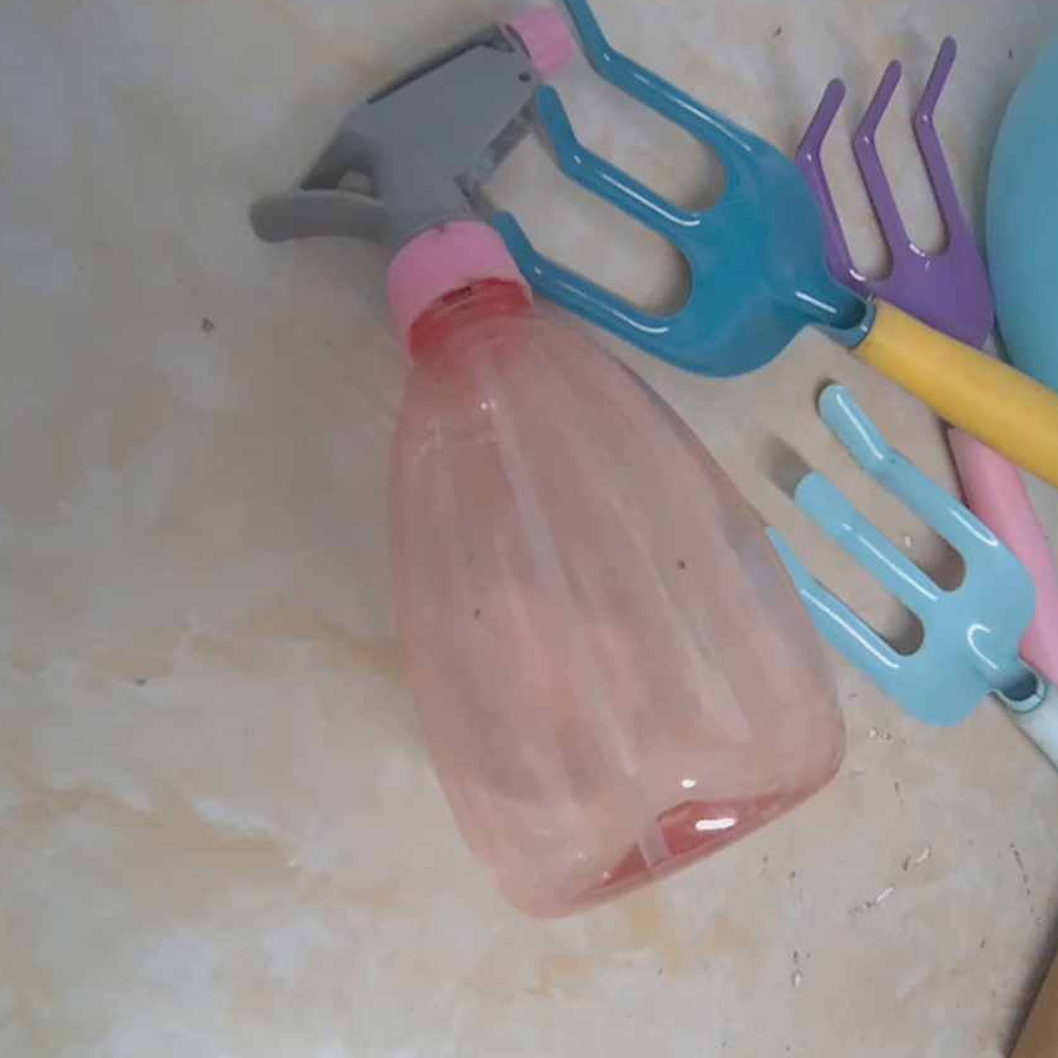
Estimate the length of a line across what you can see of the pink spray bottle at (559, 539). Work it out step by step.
True span ≈ 17.2 cm
Endpoints: (375, 95), (692, 861)
Apparent span = √((692 − 375)² + (861 − 95)²) = 829 px
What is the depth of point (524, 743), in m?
0.151
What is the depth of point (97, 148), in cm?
17.7
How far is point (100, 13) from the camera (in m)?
0.178
